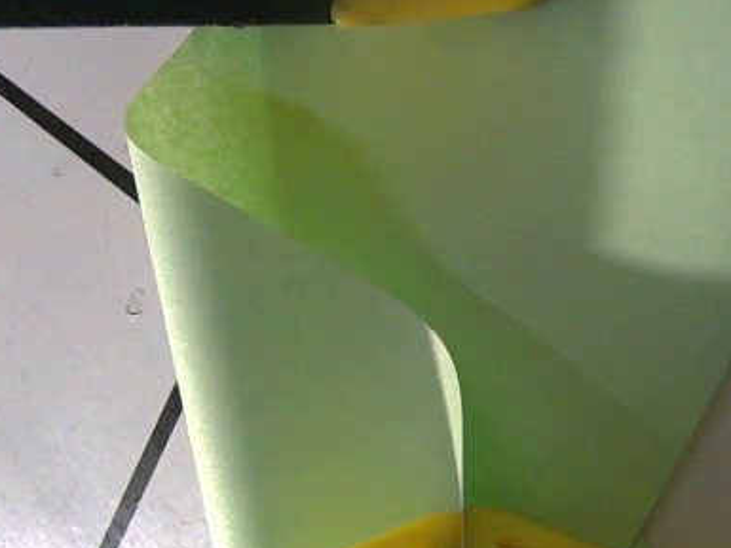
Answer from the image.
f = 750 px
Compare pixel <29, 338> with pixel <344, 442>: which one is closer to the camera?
pixel <344, 442>
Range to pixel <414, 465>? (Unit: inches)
3.9
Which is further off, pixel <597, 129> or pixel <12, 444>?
pixel <12, 444>
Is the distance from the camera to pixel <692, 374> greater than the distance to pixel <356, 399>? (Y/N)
N.
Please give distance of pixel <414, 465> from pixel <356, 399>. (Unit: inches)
0.5
